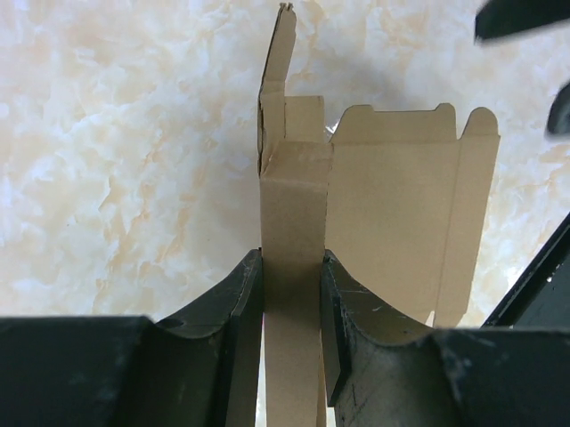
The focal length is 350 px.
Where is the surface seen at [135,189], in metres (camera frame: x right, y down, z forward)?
(-0.119, -0.019, 0.268)

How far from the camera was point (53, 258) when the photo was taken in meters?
0.264

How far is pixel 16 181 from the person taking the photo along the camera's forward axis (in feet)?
0.855

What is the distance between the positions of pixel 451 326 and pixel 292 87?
268 mm

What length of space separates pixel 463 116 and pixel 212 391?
0.301m

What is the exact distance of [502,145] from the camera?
0.293m

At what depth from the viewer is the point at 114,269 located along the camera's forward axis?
10.55 inches

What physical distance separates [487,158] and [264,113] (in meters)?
0.161

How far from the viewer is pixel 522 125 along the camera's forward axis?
294mm

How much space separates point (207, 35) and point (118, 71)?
7.5 cm

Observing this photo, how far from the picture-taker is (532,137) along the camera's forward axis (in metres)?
0.295

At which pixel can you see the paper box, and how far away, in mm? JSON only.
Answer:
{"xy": [392, 204], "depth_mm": 218}

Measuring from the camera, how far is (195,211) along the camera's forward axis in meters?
0.272

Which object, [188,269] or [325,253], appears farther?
[188,269]

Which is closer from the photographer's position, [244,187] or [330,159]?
[330,159]

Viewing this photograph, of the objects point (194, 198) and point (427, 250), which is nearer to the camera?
point (427, 250)

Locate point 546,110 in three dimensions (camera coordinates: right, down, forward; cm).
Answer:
(22.1, -8.9, 29.5)

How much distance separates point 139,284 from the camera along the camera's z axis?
0.885 ft
